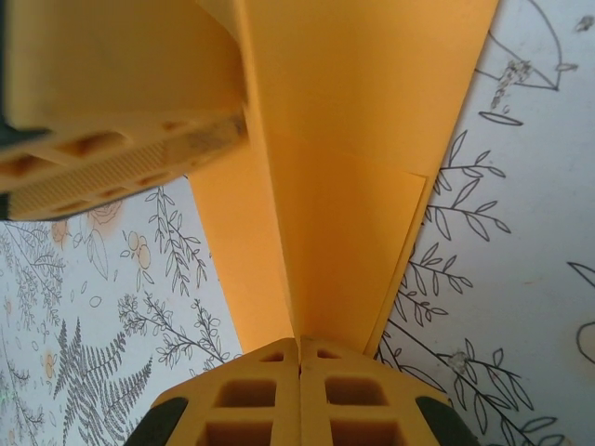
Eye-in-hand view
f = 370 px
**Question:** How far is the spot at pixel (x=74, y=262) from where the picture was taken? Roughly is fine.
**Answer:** 19 centimetres

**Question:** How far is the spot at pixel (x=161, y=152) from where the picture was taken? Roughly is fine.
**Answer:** 9 centimetres

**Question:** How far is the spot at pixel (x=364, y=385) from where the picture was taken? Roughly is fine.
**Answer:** 7 centimetres

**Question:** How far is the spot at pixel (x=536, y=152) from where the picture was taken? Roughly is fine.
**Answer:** 7 centimetres

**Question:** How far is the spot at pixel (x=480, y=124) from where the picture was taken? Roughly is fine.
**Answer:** 7 centimetres

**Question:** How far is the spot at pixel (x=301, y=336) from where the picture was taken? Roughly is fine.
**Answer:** 9 centimetres

